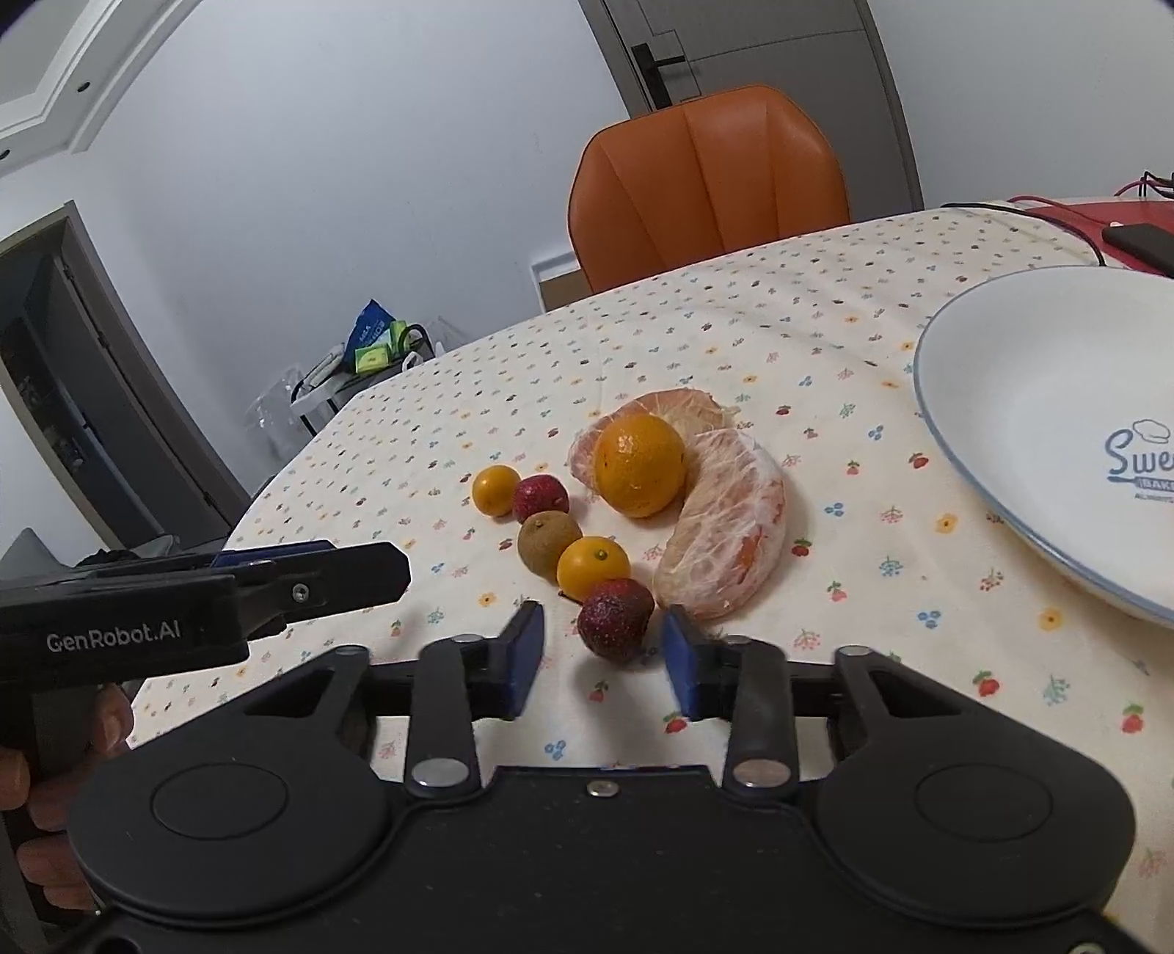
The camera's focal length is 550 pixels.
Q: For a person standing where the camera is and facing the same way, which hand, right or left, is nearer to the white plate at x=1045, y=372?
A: right
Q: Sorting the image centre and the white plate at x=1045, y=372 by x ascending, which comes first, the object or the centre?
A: the centre
